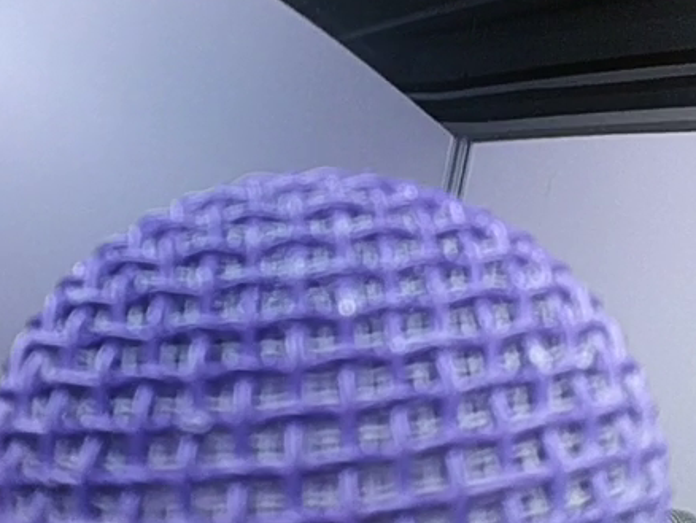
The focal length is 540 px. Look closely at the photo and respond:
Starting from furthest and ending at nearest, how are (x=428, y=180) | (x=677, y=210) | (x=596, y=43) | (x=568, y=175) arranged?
(x=596, y=43)
(x=428, y=180)
(x=568, y=175)
(x=677, y=210)

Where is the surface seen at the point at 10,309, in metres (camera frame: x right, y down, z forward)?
(-0.353, 0.057, 0.489)

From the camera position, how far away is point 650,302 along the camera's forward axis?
0.696 m

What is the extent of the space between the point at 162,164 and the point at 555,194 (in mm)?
615

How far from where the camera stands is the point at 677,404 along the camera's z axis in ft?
2.072

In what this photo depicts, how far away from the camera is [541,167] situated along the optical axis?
87.7 centimetres

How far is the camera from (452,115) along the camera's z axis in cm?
294.5

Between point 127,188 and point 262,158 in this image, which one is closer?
point 127,188

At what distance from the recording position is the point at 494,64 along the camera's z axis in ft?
9.131

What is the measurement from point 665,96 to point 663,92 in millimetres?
19

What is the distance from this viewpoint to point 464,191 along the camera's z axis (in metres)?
0.982

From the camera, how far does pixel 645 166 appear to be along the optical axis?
74.0cm

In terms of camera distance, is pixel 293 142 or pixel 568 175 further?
pixel 568 175

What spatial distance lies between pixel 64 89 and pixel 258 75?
0.263 m

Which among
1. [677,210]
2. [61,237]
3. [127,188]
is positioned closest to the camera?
[61,237]

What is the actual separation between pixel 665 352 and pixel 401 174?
510 millimetres

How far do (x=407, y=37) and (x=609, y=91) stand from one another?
4.466ft

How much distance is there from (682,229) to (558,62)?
2110 millimetres

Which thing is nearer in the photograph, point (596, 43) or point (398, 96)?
point (398, 96)

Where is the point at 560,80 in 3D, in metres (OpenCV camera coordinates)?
(1.008, -0.827, 2.301)

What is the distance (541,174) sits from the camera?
34.44 inches

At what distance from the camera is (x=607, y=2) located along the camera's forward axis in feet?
7.737

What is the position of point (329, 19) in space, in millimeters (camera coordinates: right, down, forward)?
(-94, -1392, 2902)
